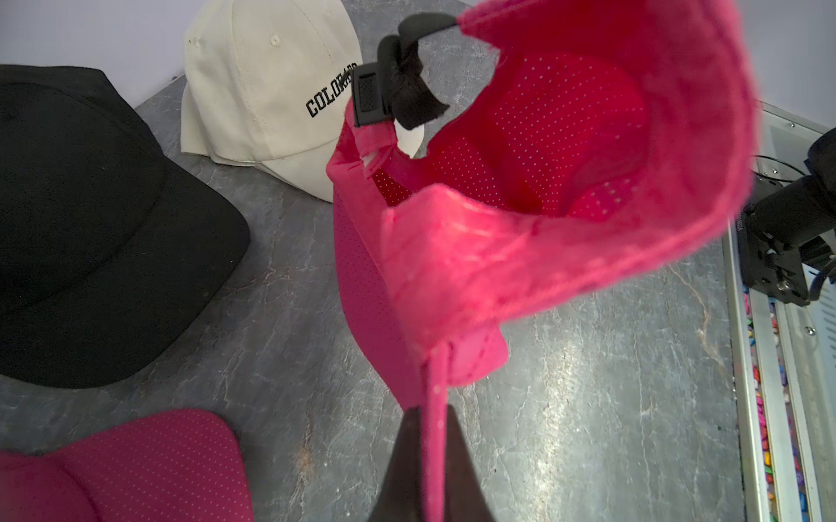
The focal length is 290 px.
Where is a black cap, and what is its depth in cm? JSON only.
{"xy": [123, 242], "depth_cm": 22.9}
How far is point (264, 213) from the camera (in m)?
0.303
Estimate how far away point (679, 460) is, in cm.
25.4
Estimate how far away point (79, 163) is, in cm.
20.0
